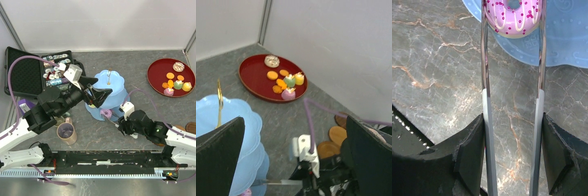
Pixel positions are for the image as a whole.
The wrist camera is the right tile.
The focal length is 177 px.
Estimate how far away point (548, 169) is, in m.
0.113
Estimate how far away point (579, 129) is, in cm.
20.8
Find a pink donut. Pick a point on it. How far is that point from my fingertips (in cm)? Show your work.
Where the fingertips would meet: pixel (514, 118), depth ≈ 15.0 cm
Pink donut: pixel (513, 14), depth ≈ 17.4 cm
Forward = object depth - fingertip depth = 17.4 - 15.0 = 2.4 cm
Right of the fingertips ≈ -0.1 cm
Down from the fingertips ≈ -10.0 cm
Distance = sqrt(forward^2 + right^2 + down^2) = sqrt(2.4^2 + (-0.1)^2 + (-10.0)^2) = 10.3 cm
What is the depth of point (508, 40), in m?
0.203
